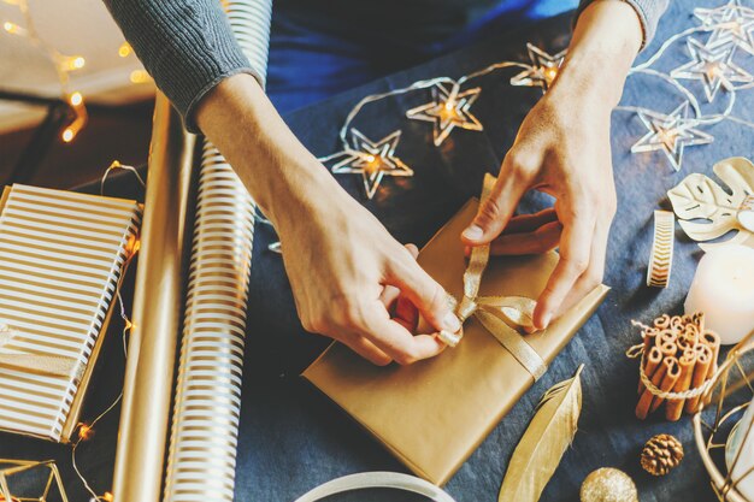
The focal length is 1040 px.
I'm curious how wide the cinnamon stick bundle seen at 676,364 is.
5.8cm
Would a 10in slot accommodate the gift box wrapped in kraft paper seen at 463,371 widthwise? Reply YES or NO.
YES
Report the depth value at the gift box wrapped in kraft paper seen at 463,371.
79.7cm
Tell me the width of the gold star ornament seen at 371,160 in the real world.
6.6cm
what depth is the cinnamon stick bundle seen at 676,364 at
74.7cm
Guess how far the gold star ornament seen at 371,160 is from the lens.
91.9cm
